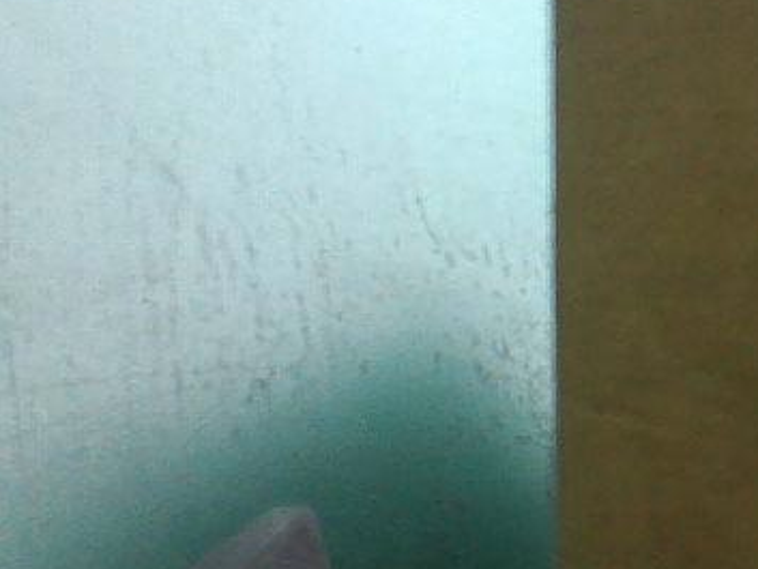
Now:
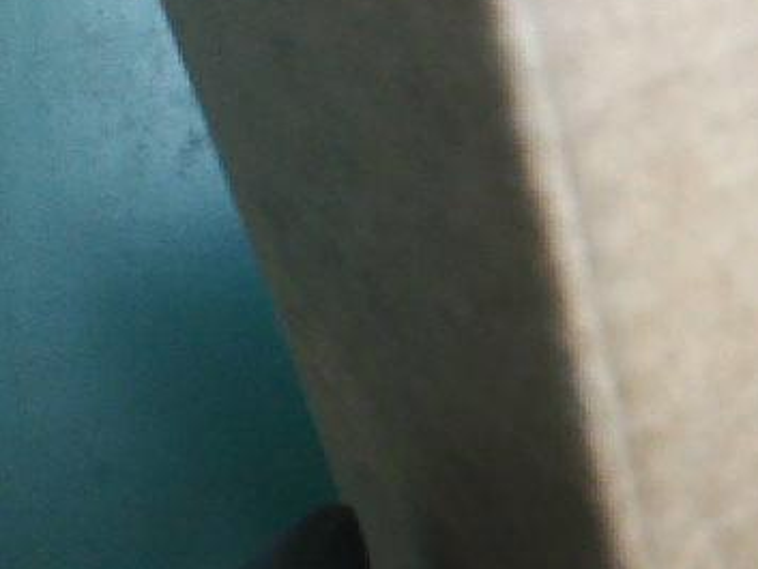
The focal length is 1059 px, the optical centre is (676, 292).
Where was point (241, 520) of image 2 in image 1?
out of view
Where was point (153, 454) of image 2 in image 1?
out of view
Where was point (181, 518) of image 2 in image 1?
out of view
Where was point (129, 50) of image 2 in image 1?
out of view
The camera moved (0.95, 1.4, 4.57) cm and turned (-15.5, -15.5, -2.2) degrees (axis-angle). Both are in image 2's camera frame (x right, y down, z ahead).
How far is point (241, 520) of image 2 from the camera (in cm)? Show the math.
Match in image 1: out of view, so can't triangulate
Estimated depth: about 28.6 cm
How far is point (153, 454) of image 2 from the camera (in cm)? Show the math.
Match in image 1: out of view, so can't triangulate
Estimated depth: about 27.9 cm
